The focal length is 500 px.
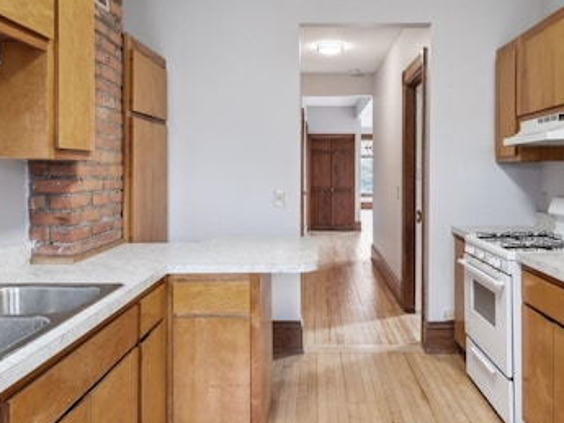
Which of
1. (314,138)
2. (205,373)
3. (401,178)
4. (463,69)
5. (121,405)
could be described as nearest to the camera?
(121,405)

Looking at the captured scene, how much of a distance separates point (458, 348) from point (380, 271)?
279 cm

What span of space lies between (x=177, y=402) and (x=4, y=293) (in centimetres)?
85

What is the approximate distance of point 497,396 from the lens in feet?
8.46

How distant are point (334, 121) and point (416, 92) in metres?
6.38

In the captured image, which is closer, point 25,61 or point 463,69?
point 25,61

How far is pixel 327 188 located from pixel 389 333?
7.07 meters

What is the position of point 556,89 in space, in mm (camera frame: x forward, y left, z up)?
(2490, -1457, 649)

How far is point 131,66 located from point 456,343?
278cm

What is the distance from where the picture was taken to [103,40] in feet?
8.52

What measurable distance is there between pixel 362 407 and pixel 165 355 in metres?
1.21

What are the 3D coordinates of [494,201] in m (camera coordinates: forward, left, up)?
(3.44, -1.52, 0.07)

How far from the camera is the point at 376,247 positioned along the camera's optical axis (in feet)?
22.8

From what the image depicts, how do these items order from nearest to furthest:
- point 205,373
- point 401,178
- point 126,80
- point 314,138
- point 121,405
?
point 121,405 < point 205,373 < point 126,80 < point 401,178 < point 314,138

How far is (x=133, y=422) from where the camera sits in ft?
6.21

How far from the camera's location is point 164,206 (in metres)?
3.48

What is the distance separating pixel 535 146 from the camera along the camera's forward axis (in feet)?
9.59

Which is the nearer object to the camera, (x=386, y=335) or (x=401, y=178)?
(x=386, y=335)

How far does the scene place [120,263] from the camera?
228 cm

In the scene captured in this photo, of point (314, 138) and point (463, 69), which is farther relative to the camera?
point (314, 138)

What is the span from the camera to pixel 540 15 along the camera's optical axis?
335 centimetres

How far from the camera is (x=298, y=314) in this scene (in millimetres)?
3587

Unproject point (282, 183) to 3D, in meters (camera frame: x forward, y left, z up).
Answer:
(3.53, -0.01, 0.20)
